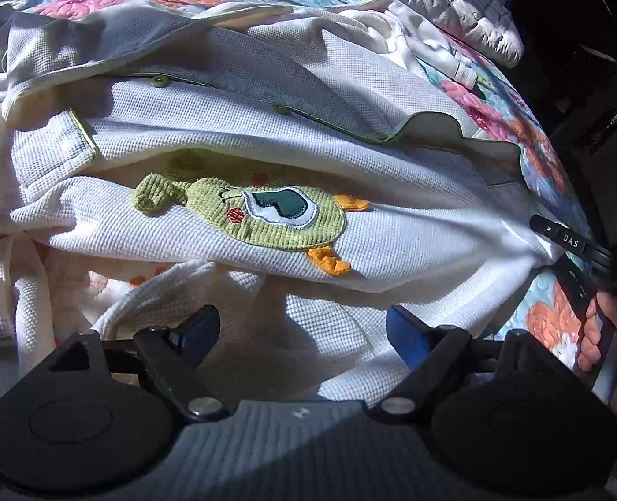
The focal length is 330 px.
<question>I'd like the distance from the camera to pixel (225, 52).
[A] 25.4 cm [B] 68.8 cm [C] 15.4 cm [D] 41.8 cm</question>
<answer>[A]</answer>
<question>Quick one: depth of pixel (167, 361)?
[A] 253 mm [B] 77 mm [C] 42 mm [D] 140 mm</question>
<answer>[B]</answer>
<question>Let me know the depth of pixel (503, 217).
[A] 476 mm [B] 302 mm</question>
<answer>[B]</answer>
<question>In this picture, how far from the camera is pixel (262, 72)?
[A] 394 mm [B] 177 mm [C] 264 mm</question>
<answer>[C]</answer>
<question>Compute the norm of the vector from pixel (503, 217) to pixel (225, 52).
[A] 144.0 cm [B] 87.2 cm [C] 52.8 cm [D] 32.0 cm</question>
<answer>[D]</answer>
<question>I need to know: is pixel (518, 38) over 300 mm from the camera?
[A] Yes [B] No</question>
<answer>[A]</answer>
